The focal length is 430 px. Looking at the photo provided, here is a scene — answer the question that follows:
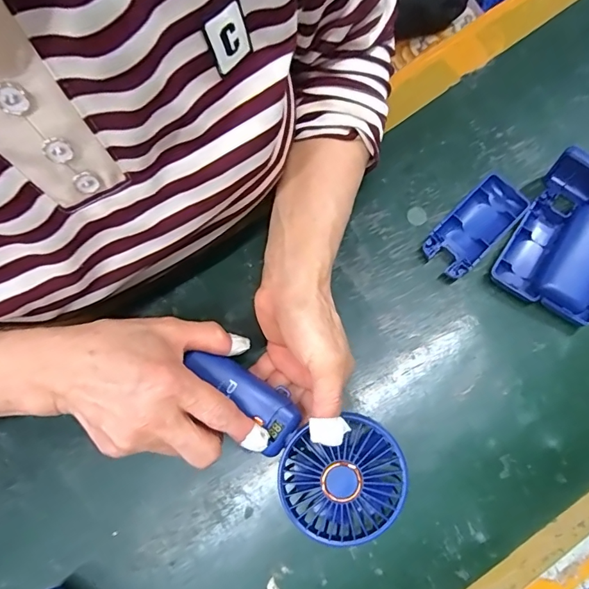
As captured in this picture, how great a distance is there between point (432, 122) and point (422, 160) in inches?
1.53

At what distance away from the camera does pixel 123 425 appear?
9.98 inches

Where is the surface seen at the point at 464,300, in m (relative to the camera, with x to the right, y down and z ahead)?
(0.141, 0.006, 0.340)

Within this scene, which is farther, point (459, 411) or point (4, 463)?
point (4, 463)

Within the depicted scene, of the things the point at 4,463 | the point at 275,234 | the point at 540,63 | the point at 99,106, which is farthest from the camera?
the point at 540,63

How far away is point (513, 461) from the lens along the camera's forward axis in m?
0.302

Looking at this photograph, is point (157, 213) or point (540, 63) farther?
point (540, 63)

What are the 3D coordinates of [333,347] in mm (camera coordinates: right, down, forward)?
(26, 34, 266)

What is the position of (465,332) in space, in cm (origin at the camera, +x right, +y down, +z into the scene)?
(14.0, 3.2, 33.4)

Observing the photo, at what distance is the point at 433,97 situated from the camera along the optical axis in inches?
15.89

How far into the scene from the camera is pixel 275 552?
30.9cm

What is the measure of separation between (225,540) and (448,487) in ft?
0.568

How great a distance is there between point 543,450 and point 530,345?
8.4 cm

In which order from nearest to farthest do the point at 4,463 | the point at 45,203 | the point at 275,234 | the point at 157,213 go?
1. the point at 45,203
2. the point at 157,213
3. the point at 275,234
4. the point at 4,463

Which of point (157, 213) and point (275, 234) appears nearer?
point (157, 213)

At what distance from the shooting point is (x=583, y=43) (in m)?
0.404

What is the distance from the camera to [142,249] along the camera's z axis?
28.8 cm

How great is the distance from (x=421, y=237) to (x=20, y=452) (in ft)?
1.188

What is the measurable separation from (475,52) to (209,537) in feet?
1.566

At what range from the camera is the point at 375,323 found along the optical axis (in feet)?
1.152

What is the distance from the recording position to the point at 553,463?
0.980 ft

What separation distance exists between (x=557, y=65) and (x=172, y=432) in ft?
1.516

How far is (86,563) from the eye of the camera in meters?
0.331
